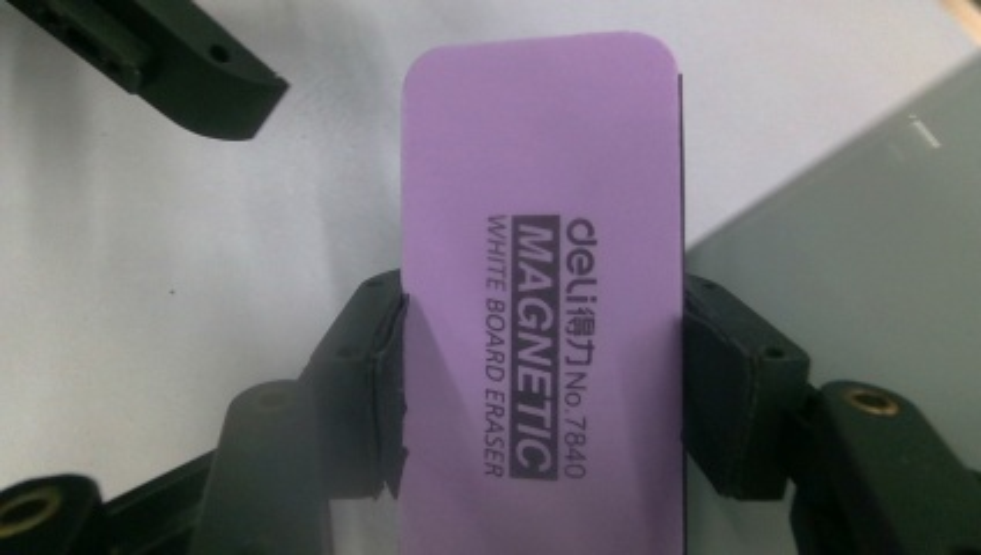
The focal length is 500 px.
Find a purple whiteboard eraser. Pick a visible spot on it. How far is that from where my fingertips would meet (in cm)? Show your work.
Where the fingertips would meet: pixel (529, 306), depth ≈ 11.2 cm
Purple whiteboard eraser: pixel (542, 121), depth ≈ 7.7 cm
Forward = object depth − fingertip depth = 7.7 − 11.2 = -3.5 cm
Right of the fingertips ≈ -0.1 cm
Down from the fingertips ≈ -3.0 cm
Total distance = √(forward² + right² + down²) = √((-3.5)² + (-0.1)² + (-3.0)²) = 4.6 cm
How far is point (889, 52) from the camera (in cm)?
26.4
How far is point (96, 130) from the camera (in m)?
0.15
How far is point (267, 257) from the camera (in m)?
0.14
